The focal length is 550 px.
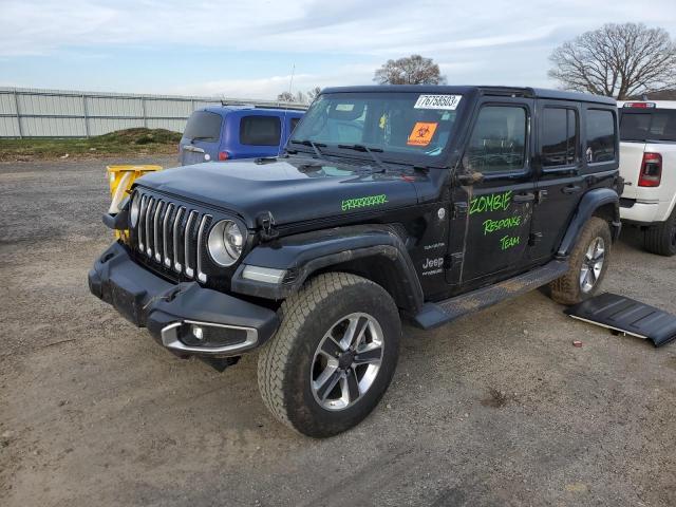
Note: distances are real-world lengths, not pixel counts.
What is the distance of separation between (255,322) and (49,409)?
5.24 feet

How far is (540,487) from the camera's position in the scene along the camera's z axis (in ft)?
9.26

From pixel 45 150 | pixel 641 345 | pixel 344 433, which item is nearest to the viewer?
pixel 344 433

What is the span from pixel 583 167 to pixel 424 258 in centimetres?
224

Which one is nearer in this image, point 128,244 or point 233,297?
point 233,297

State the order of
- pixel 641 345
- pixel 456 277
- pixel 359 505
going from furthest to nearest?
1. pixel 641 345
2. pixel 456 277
3. pixel 359 505

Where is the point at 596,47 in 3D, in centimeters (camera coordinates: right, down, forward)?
(1934, -1547, 4141)

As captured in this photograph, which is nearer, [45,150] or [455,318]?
[455,318]

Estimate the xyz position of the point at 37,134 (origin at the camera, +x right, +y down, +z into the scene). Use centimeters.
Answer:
(-1334, -528, 2455)

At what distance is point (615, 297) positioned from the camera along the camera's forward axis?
543 centimetres

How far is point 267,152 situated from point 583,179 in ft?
17.5

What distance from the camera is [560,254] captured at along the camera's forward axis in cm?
485

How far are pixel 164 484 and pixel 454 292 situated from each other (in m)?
2.26

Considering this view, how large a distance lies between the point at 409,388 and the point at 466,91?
2063mm

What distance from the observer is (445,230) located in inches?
144

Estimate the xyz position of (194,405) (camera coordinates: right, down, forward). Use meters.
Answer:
(-0.89, 0.94, 3.44)

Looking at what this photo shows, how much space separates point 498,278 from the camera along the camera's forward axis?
4340 mm

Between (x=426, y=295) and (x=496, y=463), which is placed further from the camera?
(x=426, y=295)

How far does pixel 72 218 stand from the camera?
8516 millimetres

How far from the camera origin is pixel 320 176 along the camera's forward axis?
135 inches

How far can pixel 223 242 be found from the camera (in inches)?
115

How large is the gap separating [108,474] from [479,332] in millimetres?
3074

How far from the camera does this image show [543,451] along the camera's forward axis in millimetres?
3119
